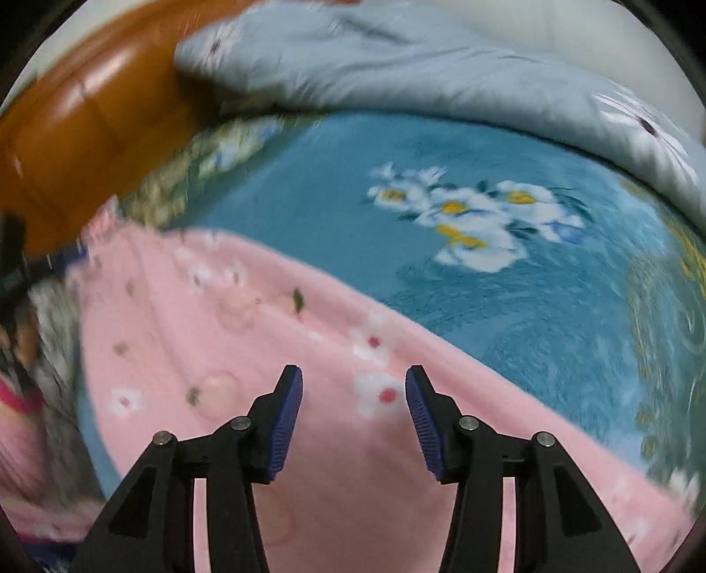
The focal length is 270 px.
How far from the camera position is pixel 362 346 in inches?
6.56

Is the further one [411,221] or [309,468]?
[411,221]

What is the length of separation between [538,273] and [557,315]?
39 millimetres

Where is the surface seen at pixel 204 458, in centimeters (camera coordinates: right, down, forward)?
(-4.5, 4.8, 6.4)

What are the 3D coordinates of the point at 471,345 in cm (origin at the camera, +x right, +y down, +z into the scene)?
(8.0, 2.8, 16.6)

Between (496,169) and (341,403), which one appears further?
(496,169)

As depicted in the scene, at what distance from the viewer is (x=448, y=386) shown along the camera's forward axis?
13.9 centimetres

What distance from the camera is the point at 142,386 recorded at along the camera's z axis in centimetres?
17.2

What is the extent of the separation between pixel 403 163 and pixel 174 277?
0.286 meters

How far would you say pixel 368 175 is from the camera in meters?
0.290

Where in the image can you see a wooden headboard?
(74, 132)

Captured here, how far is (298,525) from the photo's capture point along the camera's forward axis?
0.366 feet

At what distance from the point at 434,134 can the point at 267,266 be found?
11.45 inches

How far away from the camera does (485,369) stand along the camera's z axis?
0.137 meters

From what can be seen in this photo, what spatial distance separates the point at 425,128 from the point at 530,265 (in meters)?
0.265

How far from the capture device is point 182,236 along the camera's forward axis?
0.273m

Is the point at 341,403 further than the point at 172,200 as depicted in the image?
No

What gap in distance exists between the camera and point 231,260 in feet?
0.753
